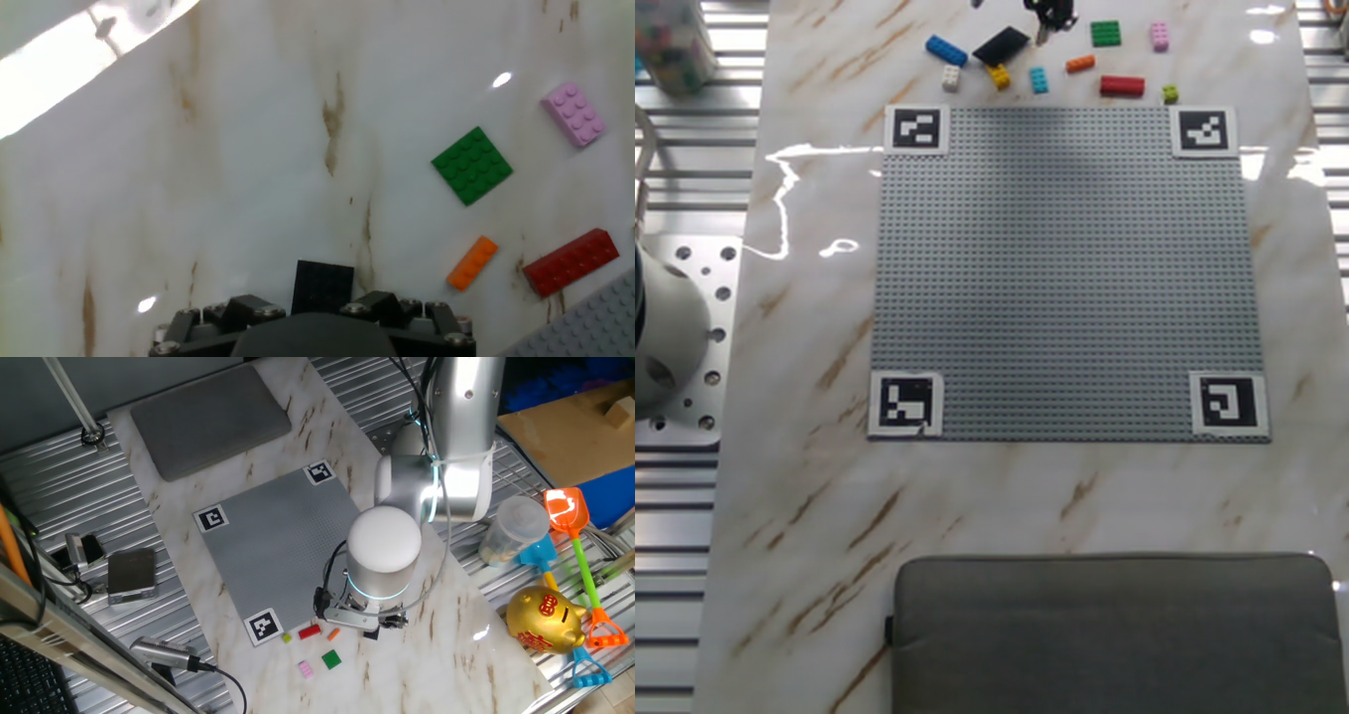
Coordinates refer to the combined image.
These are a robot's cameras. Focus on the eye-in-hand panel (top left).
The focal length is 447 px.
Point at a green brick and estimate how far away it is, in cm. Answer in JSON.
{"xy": [472, 165], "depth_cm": 24.6}
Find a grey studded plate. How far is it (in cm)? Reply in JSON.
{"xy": [595, 322], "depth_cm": 25.3}
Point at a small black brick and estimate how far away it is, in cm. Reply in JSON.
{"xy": [322, 286], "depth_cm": 24.6}
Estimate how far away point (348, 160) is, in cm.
25.0
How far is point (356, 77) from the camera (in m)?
0.248
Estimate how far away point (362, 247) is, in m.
0.252
